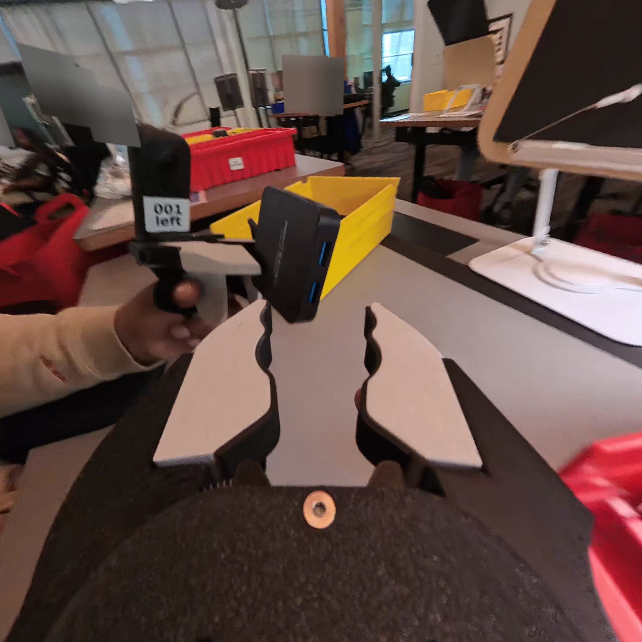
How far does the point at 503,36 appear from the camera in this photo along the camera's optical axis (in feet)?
7.162

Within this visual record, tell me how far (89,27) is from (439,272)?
23.206 ft

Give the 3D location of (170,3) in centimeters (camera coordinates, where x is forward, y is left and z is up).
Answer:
(441.4, 247.4, 519.7)

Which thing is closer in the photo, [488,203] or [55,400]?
[55,400]

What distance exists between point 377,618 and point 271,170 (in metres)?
1.039

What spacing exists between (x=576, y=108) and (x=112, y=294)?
2.407 feet

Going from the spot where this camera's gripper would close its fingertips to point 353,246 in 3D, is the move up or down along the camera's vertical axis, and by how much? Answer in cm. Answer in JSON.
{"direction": "up", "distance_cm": 11.3}

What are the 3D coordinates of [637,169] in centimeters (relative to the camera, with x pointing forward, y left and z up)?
(24.2, -28.5, 13.6)

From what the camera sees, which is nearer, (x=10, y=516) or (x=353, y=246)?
(x=10, y=516)

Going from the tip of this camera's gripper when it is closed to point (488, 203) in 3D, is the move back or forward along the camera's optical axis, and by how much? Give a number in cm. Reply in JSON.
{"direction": "forward", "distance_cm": 223.8}

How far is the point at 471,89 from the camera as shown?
1.673 meters

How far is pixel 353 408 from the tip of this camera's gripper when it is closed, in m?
0.161

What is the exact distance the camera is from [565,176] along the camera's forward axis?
103.99 inches

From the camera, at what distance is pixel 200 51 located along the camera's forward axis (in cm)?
481.8

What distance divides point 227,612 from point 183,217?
0.286 meters

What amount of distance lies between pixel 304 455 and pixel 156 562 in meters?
0.215

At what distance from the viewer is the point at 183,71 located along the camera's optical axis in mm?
4862

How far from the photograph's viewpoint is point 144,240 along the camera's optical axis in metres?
0.210

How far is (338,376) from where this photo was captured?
30.2 centimetres

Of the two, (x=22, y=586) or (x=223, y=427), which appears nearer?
(x=223, y=427)

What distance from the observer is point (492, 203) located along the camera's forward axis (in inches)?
88.50

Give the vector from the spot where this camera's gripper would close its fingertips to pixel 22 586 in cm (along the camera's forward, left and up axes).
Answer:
(5.3, 21.8, -20.3)

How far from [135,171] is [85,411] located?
0.252 m

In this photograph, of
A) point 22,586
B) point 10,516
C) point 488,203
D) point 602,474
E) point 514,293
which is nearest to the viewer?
point 602,474

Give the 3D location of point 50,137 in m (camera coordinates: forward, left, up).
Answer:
(2.095, 2.100, 1.424)

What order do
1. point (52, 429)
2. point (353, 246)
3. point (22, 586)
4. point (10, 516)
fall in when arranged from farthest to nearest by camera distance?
point (353, 246) > point (52, 429) > point (10, 516) > point (22, 586)

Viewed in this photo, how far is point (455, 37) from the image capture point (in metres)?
1.509
